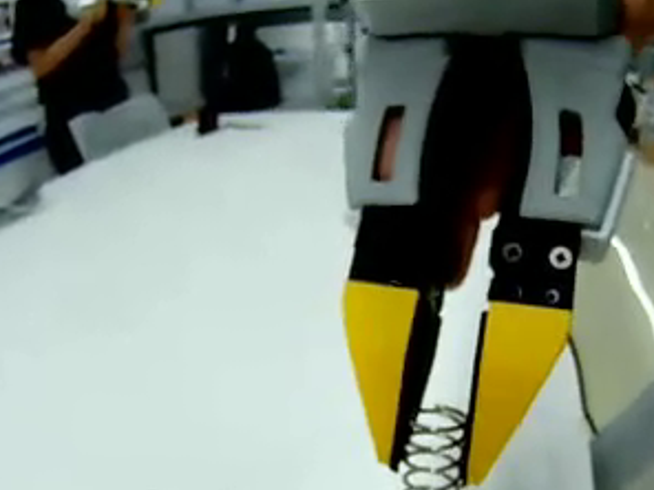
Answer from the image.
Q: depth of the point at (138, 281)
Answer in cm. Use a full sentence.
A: In this image, the depth of the point at (138, 281) is roughly 54.9 cm.
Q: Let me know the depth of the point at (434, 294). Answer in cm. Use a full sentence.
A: The point at (434, 294) sits 12.1 cm from the camera.
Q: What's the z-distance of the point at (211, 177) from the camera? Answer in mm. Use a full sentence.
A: The distance from the camera to the point at (211, 177) is 941 mm.
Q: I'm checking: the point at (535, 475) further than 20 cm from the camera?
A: yes
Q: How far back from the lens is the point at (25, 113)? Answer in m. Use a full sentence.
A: The point at (25, 113) is at a depth of 2.058 m.
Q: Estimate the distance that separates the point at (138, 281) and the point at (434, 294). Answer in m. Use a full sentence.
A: In the real scene, the point at (138, 281) and the point at (434, 294) are separated by 0.503 m, point to point.
